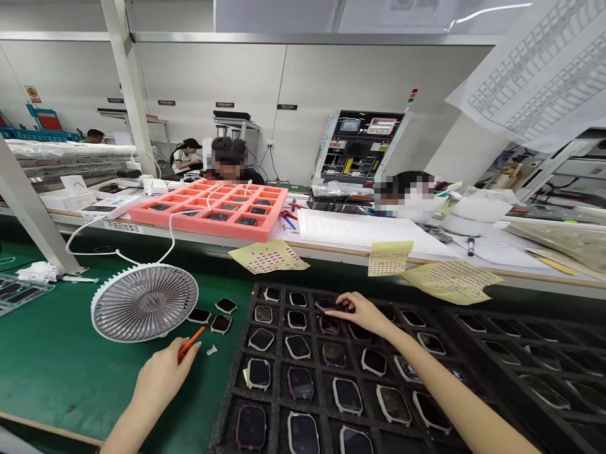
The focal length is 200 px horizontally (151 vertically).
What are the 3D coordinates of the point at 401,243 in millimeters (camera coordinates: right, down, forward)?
(171, 41, 422)

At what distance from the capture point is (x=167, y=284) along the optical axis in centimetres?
31.0

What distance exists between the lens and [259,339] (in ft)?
1.26

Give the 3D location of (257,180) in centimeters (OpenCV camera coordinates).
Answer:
(-30.6, -41.8, 132.5)

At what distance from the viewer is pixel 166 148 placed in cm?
283.0

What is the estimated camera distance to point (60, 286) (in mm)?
380

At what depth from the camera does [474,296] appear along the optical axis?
51.9cm

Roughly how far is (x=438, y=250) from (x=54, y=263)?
93.4cm

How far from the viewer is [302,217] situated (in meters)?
0.54

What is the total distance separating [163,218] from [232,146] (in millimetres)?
746

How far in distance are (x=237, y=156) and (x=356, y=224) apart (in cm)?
72.4

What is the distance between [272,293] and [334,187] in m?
0.45

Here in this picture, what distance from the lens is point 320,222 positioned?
53.1cm

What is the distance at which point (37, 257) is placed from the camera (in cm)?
41.3

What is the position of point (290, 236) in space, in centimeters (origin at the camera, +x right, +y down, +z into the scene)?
(-3.0, 2.6, 43.8)

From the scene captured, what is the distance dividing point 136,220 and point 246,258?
0.899 ft

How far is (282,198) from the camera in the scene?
0.57 metres
